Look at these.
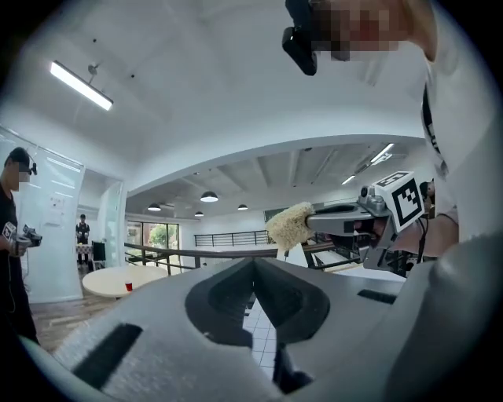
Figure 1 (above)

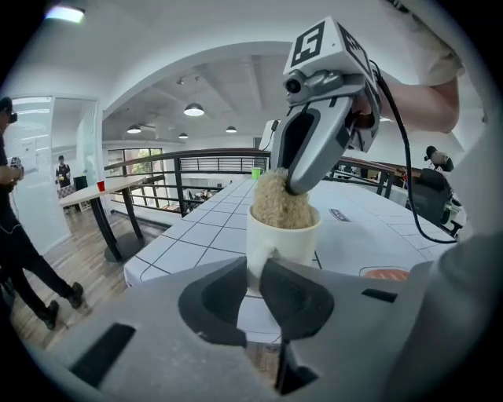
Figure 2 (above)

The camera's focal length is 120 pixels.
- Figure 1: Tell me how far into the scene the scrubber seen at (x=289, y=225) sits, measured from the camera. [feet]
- Depth: 0.6 feet.
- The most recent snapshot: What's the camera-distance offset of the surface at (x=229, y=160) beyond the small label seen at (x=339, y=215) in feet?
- Around 21.4 feet, I think.
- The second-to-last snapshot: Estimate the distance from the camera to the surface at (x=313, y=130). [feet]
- Around 4.0 feet.
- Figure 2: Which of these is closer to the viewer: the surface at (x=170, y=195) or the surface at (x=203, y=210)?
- The surface at (x=203, y=210) is closest.
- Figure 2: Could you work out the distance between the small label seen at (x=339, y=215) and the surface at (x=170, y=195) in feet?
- About 25.9 feet apart.
